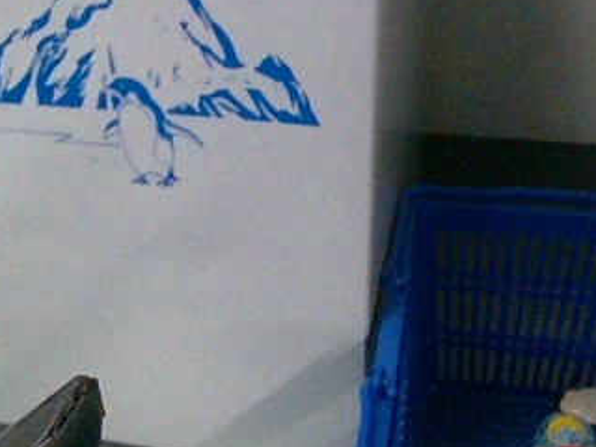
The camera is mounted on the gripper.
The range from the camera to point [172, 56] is 51.5 centimeters.
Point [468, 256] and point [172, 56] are 37.0 centimeters apart.
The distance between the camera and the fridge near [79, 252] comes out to 62.0 centimeters.
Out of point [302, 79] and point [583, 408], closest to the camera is point [302, 79].
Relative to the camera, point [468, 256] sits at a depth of 73.8 centimeters.
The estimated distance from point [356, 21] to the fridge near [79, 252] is 30.1 centimeters.
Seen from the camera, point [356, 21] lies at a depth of 48.1 centimeters.
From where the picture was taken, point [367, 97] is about 50.6 centimeters away.
